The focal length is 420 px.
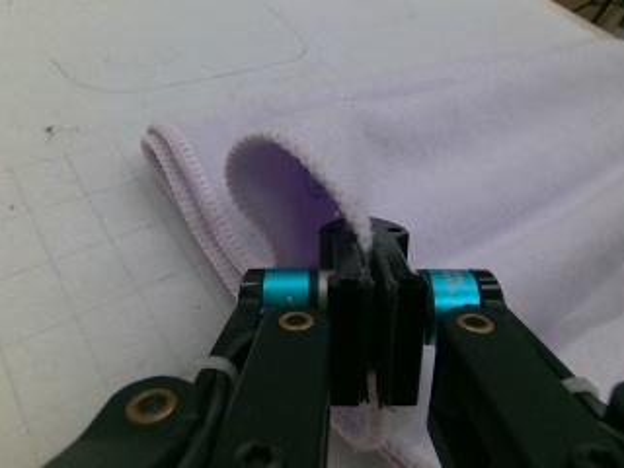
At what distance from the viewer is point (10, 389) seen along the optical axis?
0.380 feet

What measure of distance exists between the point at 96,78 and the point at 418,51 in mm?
215

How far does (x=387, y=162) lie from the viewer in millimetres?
171

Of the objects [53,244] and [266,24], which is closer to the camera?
[53,244]

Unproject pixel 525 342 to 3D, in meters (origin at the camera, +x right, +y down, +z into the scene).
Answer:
(0.033, 0.017, 0.065)

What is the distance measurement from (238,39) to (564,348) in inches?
9.41

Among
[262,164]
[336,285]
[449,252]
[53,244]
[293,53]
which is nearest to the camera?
[336,285]

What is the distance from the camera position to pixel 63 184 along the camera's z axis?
16.3cm

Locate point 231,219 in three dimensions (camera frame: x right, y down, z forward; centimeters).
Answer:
(-2.5, -0.4, 13.1)

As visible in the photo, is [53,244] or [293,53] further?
[293,53]

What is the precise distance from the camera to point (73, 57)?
0.213m

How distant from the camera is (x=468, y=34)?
348mm

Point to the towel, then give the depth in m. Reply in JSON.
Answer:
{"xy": [488, 156], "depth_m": 0.199}

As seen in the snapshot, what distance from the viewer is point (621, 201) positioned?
0.666ft

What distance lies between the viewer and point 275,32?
0.907 feet

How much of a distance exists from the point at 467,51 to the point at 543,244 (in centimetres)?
21.0

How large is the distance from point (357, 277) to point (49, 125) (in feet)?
0.541

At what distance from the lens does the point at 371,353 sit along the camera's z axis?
0.088m
